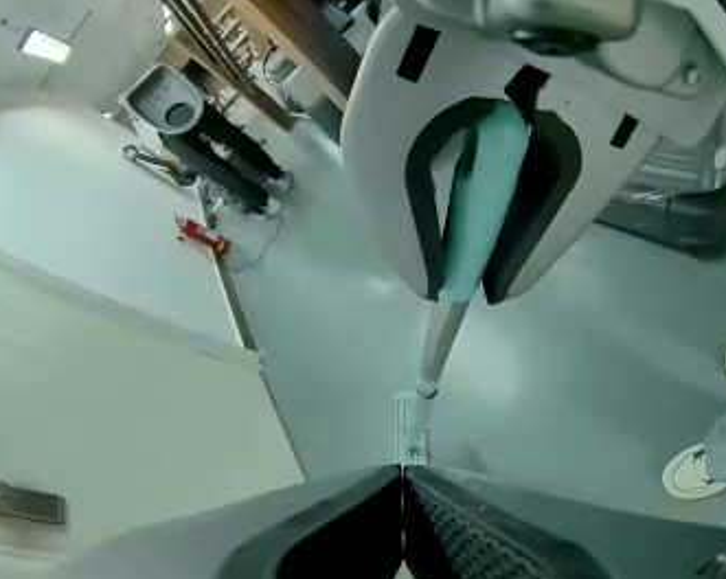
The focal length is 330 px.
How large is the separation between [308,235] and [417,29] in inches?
82.59

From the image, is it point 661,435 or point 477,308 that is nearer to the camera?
point 661,435

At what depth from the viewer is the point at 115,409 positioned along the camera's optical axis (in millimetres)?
965

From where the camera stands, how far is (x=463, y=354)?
1.085 meters

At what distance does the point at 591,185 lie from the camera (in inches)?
4.14

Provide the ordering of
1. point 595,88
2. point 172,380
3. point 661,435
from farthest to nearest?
point 172,380
point 661,435
point 595,88

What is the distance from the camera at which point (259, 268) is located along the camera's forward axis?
7.777 feet

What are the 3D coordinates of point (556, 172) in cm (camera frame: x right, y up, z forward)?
(7.1, 4.5, 10.8)

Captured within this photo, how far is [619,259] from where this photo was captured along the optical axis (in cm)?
85.3

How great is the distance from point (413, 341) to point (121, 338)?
123.1 centimetres

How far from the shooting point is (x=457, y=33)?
0.074m

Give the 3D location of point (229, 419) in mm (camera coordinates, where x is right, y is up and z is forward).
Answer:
(-577, -547, 1313)

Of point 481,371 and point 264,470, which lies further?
point 264,470

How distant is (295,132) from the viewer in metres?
3.168

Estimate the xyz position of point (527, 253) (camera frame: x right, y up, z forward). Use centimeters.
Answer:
(7.0, 1.6, 13.1)

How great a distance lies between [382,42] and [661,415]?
100.9cm

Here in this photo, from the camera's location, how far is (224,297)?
2358 millimetres

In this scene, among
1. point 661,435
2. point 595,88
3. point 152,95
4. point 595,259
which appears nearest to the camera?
point 595,88

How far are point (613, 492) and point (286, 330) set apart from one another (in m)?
1.654

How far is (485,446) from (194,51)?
3.577 meters

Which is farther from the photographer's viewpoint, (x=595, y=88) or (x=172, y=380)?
(x=172, y=380)

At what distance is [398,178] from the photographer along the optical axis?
10.8cm

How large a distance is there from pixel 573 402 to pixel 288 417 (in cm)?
125.6
